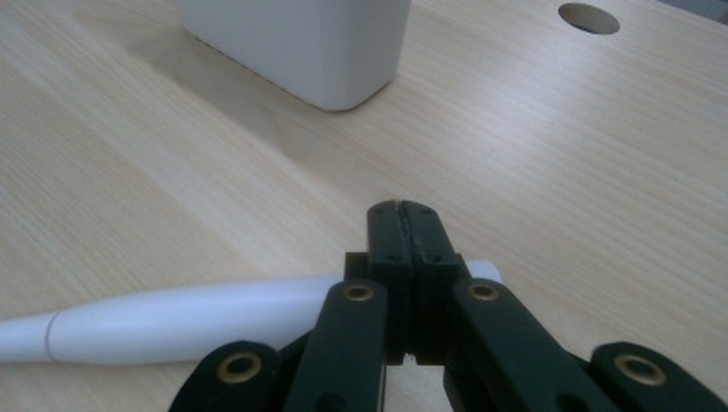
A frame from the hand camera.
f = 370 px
Input: depth from camera for the spot at pixel <131, 232>
Round it.
Output: Approx. 6 inches
Input: depth check: the spot at pixel <280, 299> beyond the spot at pixel <431, 194>? Return a boolean.
Output: False
Input: how far away is the spot at pixel <115, 246> from the camera in this shot
Round it.
Output: Approx. 6 inches
Input: Tell me whether the spot at pixel <385, 313> is closer to the camera than the spot at pixel <93, 201>. Return a boolean.
Output: True
Input: what depth is the spot at pixel <134, 186> at
Round it.
Output: Approx. 7 inches
Input: Measure how far the spot at pixel <131, 232> and the spot at pixel <280, 299> are from each other. Round it.
Output: Approx. 4 inches
